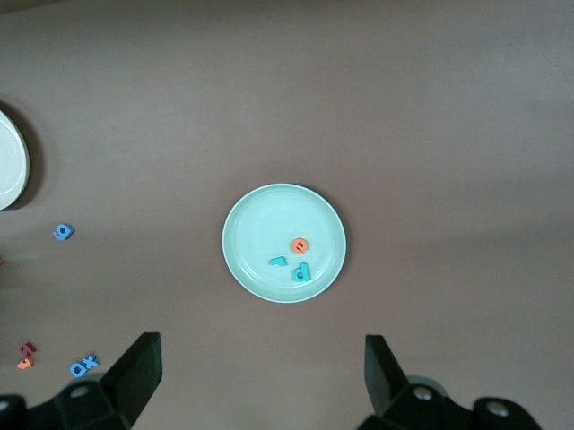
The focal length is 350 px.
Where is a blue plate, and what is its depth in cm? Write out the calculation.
Pixel: (278, 214)
Edges: (222, 243), (345, 243)
Apparent size = 345 − 222 = 123 px
Physical size ≈ 19.8 cm
Distance from the camera = focal length × physical size ÷ apparent size = 350 × 19.8 ÷ 123 = 56.3 cm
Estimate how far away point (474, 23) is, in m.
0.475
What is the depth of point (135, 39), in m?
0.538
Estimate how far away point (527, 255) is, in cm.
53.1
